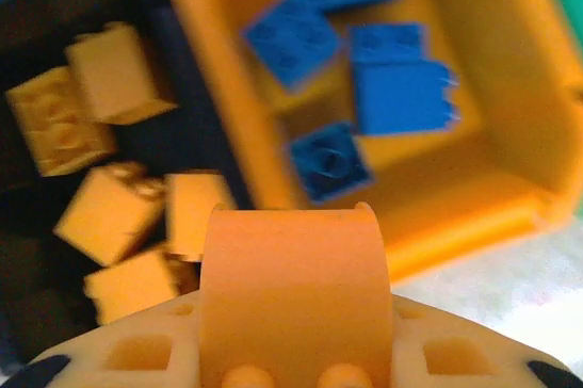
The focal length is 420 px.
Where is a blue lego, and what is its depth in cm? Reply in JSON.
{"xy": [330, 167], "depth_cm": 20.3}
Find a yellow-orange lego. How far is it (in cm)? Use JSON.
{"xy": [66, 142], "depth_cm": 21.3}
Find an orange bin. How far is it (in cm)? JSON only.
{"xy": [516, 167], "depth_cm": 19.9}
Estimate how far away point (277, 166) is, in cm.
15.3
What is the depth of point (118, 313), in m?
0.202
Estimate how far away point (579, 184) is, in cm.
16.1
